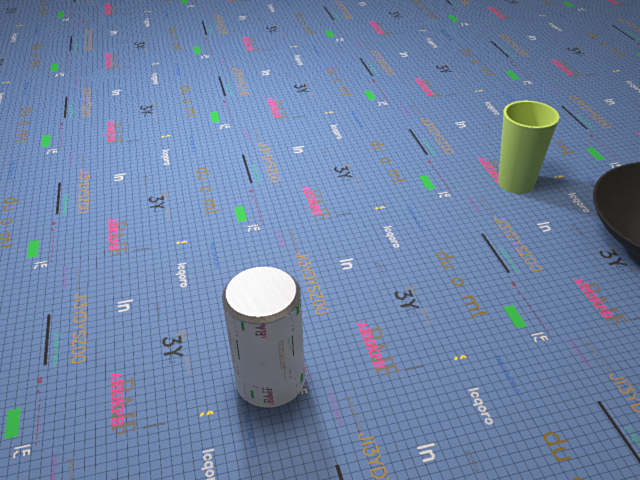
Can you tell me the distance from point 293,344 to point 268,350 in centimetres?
2.4

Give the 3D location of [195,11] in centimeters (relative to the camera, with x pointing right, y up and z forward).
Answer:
(-25.2, 46.3, 133.3)

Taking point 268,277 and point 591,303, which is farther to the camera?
point 591,303

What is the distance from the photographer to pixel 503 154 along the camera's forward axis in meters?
0.826

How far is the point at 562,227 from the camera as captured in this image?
794mm

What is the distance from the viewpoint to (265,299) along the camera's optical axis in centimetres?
54.1

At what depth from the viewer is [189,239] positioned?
789 millimetres

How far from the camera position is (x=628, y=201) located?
0.811m

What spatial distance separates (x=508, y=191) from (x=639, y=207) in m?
0.157

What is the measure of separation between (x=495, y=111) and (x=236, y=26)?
0.549m

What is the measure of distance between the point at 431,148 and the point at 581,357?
39.1cm

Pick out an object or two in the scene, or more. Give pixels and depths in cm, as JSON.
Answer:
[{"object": "cup", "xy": [525, 144], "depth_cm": 79.1}]

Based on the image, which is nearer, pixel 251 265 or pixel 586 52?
pixel 251 265

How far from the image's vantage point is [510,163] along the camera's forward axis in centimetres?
82.1

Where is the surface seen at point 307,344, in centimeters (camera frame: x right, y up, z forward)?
(-1.3, -10.5, 66.2)

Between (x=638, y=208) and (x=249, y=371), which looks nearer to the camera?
(x=249, y=371)

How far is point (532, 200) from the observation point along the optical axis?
0.836 meters

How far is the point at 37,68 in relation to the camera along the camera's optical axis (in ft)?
3.767
